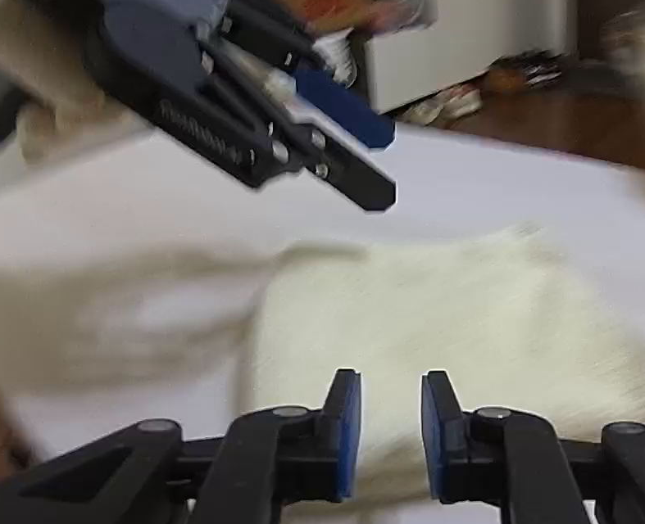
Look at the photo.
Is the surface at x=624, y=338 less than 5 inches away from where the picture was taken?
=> No.
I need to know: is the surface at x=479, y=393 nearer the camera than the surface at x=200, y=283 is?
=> Yes.
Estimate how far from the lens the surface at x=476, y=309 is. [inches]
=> Depth: 9.1 inches.
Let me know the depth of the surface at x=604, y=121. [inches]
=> The surface at x=604, y=121 sits about 94.5 inches away.
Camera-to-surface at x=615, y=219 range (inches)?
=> Looks like 12.4 inches.
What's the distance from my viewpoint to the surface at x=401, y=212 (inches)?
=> It's 13.9 inches away.
